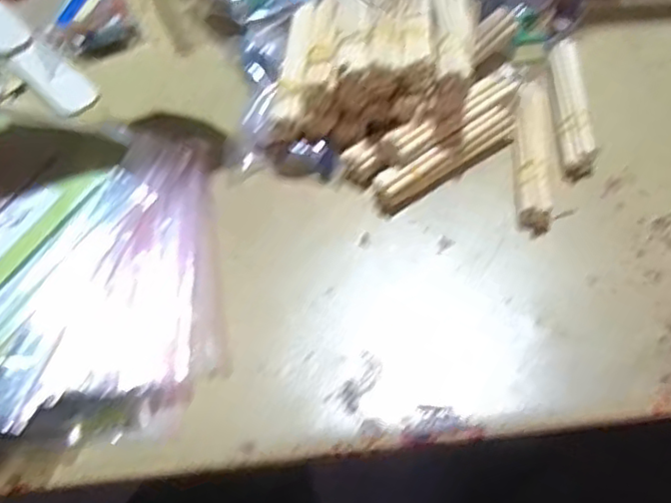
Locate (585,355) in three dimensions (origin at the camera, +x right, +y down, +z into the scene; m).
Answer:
(0.137, 0.057, 0.343)

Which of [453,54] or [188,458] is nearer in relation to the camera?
[188,458]

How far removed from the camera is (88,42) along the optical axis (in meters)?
0.482

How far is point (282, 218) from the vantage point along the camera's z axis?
410 millimetres

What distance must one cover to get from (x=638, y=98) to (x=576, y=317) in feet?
0.590

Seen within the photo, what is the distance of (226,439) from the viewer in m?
0.343

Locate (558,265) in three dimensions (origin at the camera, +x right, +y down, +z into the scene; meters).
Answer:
(0.132, 0.009, 0.374)

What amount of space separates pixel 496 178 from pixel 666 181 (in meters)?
0.110

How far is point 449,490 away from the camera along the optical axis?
784mm

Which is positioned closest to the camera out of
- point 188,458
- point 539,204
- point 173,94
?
point 188,458

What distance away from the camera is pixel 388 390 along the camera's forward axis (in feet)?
1.128

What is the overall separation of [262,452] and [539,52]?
0.331 meters

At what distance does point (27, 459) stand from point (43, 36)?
0.298m

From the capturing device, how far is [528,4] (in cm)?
46.0

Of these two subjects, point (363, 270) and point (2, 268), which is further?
point (363, 270)

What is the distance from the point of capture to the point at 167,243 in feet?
1.241

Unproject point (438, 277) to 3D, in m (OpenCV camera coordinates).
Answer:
(0.061, 0.015, 0.378)

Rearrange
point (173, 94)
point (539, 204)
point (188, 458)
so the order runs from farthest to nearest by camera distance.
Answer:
point (173, 94) → point (539, 204) → point (188, 458)

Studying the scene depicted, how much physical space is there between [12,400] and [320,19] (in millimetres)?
278

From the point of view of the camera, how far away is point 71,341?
1.090ft

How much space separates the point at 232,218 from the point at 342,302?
0.294ft

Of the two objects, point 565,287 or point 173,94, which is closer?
point 565,287

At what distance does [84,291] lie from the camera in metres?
0.345
